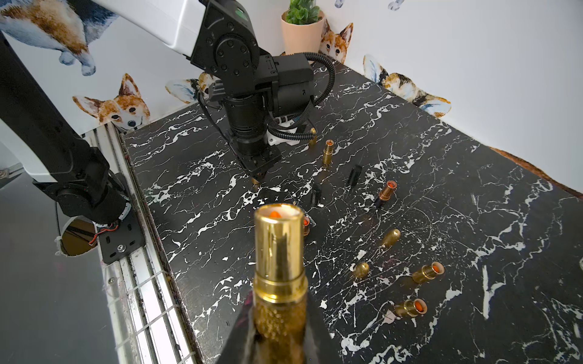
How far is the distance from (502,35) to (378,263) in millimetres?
478

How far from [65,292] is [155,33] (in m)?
0.430

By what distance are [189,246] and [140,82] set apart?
0.475m

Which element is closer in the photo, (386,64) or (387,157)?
(387,157)

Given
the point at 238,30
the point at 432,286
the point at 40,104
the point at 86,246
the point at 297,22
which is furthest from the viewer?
the point at 297,22

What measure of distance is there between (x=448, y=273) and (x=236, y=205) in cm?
39.5

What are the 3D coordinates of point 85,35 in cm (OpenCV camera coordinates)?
(-44.4, -31.2, 45.8)

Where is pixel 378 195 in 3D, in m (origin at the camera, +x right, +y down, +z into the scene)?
(0.197, 0.023, 0.422)

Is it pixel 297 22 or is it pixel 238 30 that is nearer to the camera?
pixel 238 30

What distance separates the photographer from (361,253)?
14.28 inches

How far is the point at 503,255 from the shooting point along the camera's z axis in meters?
0.349

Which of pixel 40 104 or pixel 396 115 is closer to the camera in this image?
pixel 40 104

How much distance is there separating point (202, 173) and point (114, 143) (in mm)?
280

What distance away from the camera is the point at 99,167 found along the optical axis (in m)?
0.338

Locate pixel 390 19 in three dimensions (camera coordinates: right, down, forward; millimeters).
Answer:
(287, -407, 539)

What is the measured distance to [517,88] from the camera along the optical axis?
0.411 meters

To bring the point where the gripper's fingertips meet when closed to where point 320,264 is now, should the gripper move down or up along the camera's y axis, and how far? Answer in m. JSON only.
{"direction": "down", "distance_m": 0.080}

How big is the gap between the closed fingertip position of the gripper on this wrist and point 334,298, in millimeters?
274

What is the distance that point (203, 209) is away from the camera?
0.424 meters

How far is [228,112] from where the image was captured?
0.896 ft

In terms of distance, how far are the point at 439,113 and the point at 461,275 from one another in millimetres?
401

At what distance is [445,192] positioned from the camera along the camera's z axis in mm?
418

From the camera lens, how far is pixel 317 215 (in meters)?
0.405

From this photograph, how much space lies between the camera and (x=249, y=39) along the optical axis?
20.5cm

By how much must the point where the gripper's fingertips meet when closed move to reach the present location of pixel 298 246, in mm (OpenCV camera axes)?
(4, -32, -31)

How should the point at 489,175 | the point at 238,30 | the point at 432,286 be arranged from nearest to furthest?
the point at 238,30, the point at 432,286, the point at 489,175

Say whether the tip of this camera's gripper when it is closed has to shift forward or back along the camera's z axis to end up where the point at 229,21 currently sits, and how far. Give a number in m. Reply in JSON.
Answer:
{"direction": "forward", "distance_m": 0.093}
